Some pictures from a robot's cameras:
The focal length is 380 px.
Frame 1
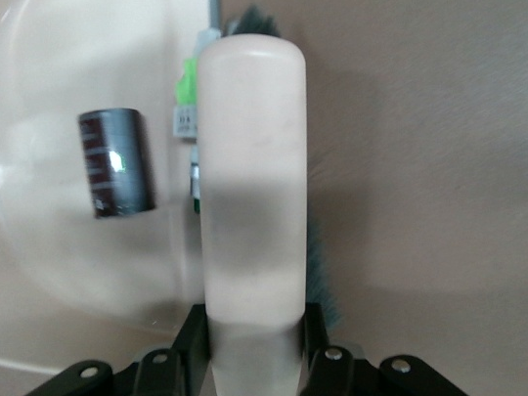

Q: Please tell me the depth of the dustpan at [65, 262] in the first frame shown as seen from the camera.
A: 23.3 cm
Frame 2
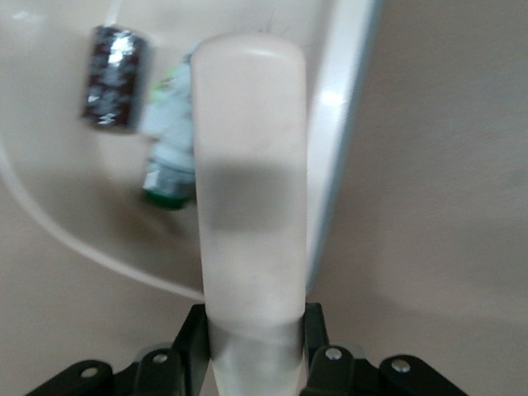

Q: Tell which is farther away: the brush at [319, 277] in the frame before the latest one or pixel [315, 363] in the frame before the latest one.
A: The brush at [319, 277] in the frame before the latest one
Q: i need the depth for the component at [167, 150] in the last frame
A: 22.2 cm
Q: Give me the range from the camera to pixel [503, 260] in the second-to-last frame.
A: 15.8 cm
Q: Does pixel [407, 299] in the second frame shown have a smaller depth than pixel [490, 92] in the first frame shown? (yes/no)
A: No
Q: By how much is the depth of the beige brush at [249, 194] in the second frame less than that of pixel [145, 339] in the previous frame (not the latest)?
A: 9.0 cm
